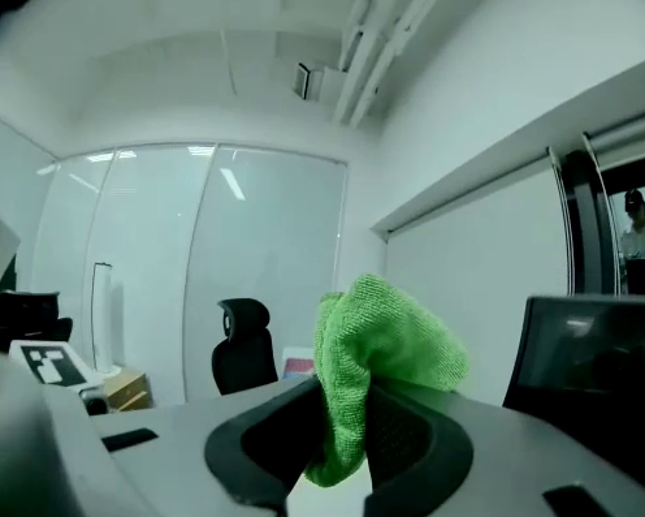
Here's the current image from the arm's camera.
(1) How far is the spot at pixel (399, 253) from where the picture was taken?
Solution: 1374 mm, roughly.
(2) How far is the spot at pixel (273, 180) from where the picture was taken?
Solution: 1591 mm, roughly.
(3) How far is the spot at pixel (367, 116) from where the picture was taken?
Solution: 1841 mm, roughly.
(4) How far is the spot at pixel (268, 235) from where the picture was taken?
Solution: 1523 mm, roughly.
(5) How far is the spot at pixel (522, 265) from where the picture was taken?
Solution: 491 mm, roughly.
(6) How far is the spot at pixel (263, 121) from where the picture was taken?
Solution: 1633 mm, roughly.
